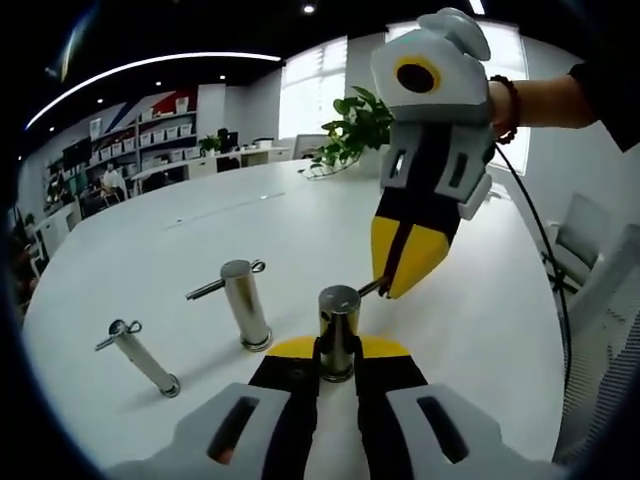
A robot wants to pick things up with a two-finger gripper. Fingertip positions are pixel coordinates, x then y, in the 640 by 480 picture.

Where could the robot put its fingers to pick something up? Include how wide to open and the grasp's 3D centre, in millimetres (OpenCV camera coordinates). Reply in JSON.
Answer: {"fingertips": [[193, 338], [278, 289]], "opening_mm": 67, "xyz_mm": [-59, 43, 116]}

